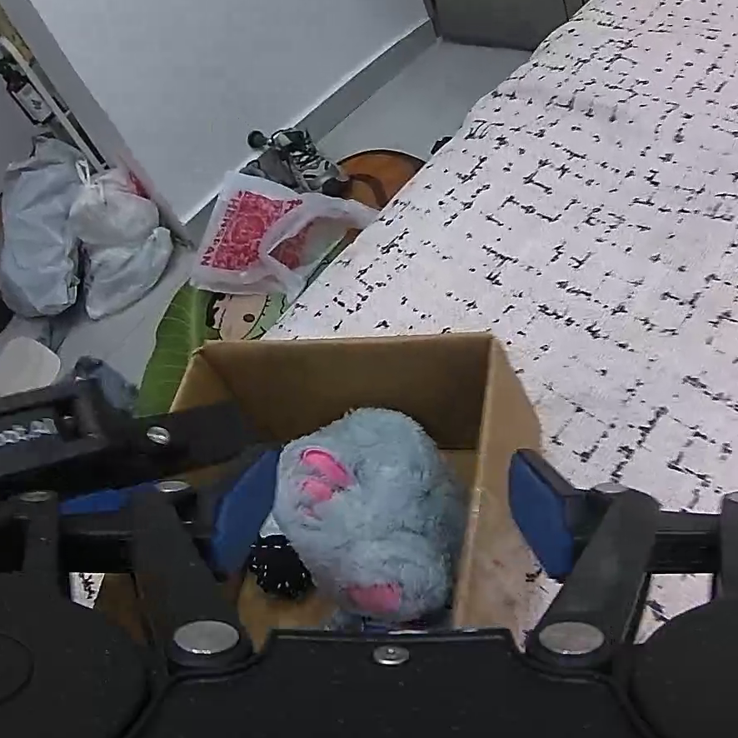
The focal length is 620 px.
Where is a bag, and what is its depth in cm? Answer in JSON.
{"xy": [268, 235], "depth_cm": 109.9}
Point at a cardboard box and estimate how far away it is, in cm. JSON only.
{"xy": [457, 385], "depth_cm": 26.8}
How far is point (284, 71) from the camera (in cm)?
137.0
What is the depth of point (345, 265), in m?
0.430
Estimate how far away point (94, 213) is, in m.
1.203
